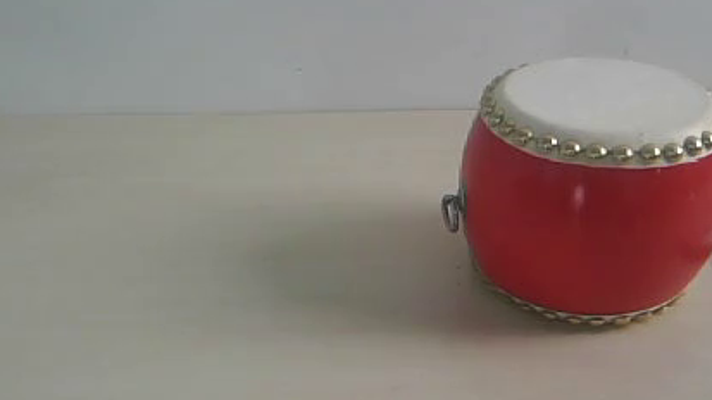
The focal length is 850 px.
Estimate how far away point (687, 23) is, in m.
0.651
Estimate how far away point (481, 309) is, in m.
0.448
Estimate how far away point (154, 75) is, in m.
0.639
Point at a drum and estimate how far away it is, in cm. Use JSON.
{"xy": [590, 204], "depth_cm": 38.7}
